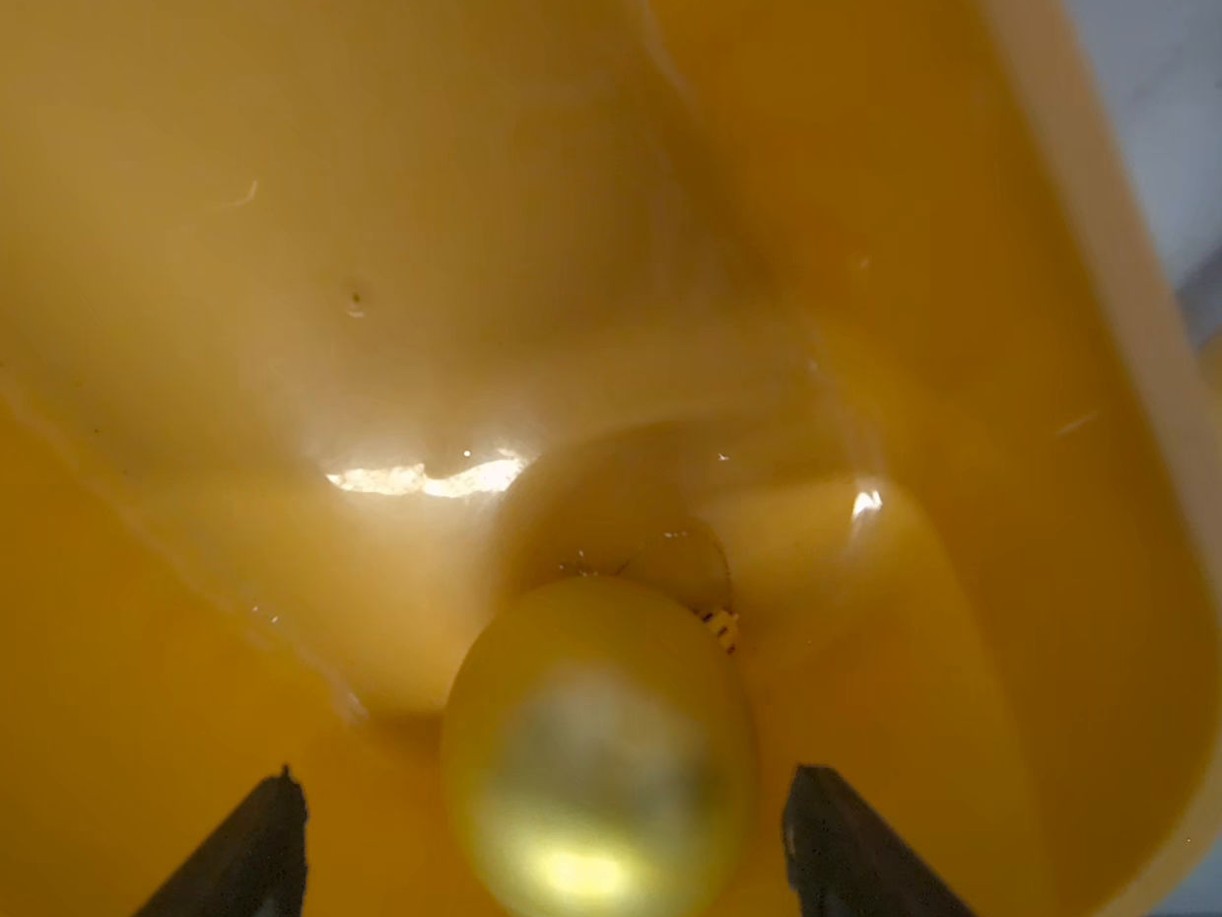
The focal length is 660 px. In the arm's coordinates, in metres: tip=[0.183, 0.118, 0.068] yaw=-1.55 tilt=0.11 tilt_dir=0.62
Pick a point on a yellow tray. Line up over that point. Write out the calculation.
Yellow tray: at (259, 249)
Where the gripper would land: (550, 727)
Offset right in the picture ≈ -0.056 m
Offset up in the picture ≈ 0.066 m
Picture right, in the arm's axes = (cos(yaw), sin(yaw)) = (cos(-1.55), sin(-1.55)) = (0.021, -1.000)
Picture up, in the arm's axes = (-sin(yaw), cos(yaw)) = (1.000, 0.021)
Move = offset right · picture right + offset up · picture up = -0.056 · (0.021, -1.000) + 0.066 · (1.000, 0.021) = (0.065, 0.057) m
Target = tip + move = (0.183, 0.118) + (0.065, 0.057) = (0.248, 0.175) m
Length of the move = √(0.065² + 0.057²) = 0.086 m
Lined up already (within 0.02 m)? 0.086 ≥ 0.02, so no
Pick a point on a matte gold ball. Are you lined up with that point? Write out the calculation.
Matte gold ball: at (594, 734)
Where the gripper would land: (550, 727)
Offset right in the picture ≈ 0.007 m
Offset up in the picture ≈ 0.000 m
Picture right, in the arm's axes = (cos(yaw), sin(yaw)) = (cos(-1.55), sin(-1.55)) = (0.021, -1.000)
Picture up, in the arm's axes = (-sin(yaw), cos(yaw)) = (1.000, 0.021)
Move = offset right · picture right + offset up · picture up = 0.007 · (0.021, -1.000) + 0.000 · (1.000, 0.021) = (0.000, -0.007) m
Target = tip + move = (0.183, 0.118) + (0.000, -0.007) = (0.183, 0.111) m
Length of the move = √(0.000² + (-0.007)²) = 0.007 m
Lined up (within 0.02 m)? 0.007 < 0.02, so yes
